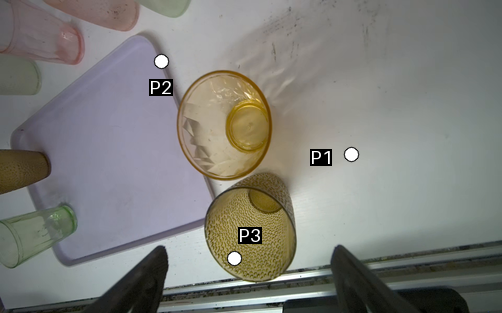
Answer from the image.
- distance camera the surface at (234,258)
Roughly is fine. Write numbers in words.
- sixteen centimetres
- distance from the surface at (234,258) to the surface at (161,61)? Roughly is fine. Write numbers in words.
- twenty-five centimetres
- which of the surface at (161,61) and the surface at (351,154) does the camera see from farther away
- the surface at (161,61)
